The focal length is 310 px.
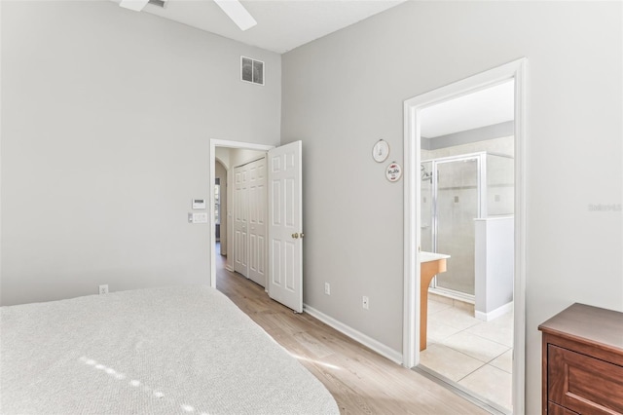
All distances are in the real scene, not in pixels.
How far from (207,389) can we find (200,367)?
5.9 inches

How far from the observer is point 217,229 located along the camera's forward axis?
438 inches

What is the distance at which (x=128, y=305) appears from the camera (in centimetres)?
185

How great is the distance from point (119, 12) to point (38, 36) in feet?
2.38

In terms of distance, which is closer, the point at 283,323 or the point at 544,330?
the point at 544,330

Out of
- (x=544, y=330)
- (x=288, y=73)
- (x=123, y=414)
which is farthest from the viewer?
(x=288, y=73)

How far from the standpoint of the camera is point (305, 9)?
284 cm

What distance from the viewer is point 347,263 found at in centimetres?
308

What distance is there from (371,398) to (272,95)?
11.3 ft

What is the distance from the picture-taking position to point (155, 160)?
124 inches

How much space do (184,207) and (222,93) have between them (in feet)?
4.53

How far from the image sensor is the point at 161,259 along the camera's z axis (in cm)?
319

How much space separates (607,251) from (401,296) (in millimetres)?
1342

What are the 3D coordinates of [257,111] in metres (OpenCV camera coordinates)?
(-0.67, -1.20, 3.82)

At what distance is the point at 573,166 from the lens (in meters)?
1.62

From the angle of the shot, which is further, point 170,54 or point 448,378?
point 170,54

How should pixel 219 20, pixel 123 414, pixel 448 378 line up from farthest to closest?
1. pixel 219 20
2. pixel 448 378
3. pixel 123 414

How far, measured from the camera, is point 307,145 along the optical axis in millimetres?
3607

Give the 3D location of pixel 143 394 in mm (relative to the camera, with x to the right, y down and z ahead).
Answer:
(-529, 587, 966)

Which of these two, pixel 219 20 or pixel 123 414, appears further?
pixel 219 20

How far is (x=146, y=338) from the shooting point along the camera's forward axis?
4.52 ft

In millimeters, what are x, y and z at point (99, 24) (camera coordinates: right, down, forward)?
(-1989, -1715, 2881)

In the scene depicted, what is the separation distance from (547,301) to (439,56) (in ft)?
5.78
